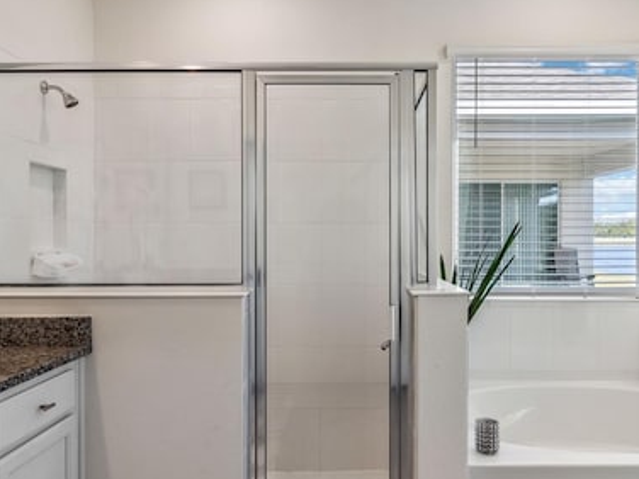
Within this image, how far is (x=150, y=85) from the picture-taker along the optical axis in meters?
1.89

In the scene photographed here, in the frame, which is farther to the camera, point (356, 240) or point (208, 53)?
point (208, 53)

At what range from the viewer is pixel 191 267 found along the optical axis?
186cm

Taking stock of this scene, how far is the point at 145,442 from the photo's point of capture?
5.74ft

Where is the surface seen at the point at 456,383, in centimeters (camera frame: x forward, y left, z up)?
(167, -46, -48)

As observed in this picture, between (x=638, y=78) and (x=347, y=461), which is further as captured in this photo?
(x=638, y=78)

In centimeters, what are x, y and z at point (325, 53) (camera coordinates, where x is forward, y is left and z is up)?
(271, -4, 100)

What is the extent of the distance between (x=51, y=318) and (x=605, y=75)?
9.31 feet

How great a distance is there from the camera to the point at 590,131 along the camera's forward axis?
2.65m

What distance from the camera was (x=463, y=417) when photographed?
1.67m

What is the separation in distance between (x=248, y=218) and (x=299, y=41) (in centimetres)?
134

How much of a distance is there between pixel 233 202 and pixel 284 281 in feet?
1.10

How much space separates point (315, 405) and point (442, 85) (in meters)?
1.77

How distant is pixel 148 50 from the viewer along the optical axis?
2.79m

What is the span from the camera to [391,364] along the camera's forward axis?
182 centimetres

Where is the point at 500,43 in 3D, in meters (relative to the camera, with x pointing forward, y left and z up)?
(2.63, -0.97, 1.05)

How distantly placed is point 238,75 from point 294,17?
1.09 meters

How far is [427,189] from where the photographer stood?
1775mm

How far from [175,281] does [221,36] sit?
1.52m

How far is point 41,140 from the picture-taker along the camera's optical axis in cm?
199

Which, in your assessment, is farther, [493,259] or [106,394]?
[493,259]
